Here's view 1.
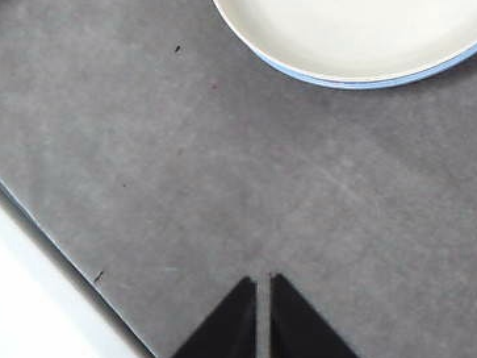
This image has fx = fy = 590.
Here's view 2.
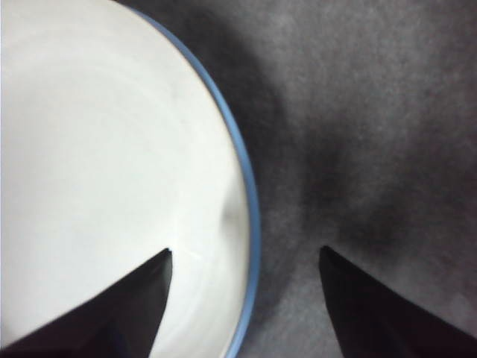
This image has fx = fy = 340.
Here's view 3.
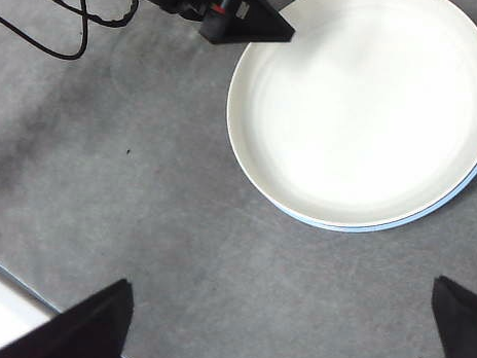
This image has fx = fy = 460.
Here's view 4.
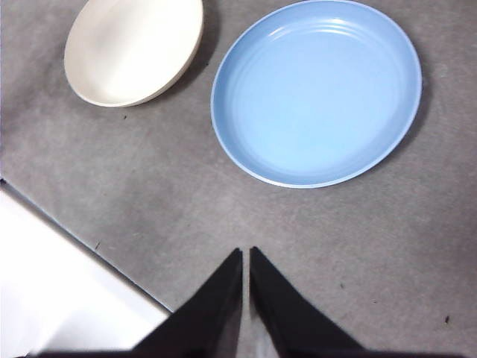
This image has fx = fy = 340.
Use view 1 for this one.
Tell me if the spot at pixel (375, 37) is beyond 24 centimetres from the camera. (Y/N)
Y
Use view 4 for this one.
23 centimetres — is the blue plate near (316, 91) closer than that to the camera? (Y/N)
N
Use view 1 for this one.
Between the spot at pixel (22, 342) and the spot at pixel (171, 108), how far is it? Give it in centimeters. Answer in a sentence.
The real-world distance between the spot at pixel (171, 108) and the spot at pixel (22, 342) is approximately 17 centimetres.
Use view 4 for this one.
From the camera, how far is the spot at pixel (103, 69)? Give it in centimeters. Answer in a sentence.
The z-distance from the camera to the spot at pixel (103, 69) is 45 centimetres.
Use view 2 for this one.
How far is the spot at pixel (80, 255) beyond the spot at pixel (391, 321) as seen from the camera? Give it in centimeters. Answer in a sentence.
Subtracting the depth of the spot at pixel (391, 321) from that of the spot at pixel (80, 255) gives 10 centimetres.
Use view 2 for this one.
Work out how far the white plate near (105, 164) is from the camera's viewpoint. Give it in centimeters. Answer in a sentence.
The camera depth at the white plate near (105, 164) is 16 centimetres.
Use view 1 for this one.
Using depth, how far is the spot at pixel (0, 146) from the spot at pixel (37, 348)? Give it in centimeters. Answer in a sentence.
The segment joining the spot at pixel (0, 146) and the spot at pixel (37, 348) has a length of 15 centimetres.
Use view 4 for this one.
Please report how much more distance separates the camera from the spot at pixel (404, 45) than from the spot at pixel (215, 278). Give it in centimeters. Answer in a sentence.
The range offset of the spot at pixel (404, 45) beyond the spot at pixel (215, 278) is 21 centimetres.
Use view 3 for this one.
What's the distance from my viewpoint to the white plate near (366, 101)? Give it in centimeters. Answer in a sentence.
The white plate near (366, 101) has a depth from the camera of 37 centimetres.
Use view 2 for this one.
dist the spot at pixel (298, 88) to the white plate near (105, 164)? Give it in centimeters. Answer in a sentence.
Going straight from the spot at pixel (298, 88) to the white plate near (105, 164) covers 10 centimetres.
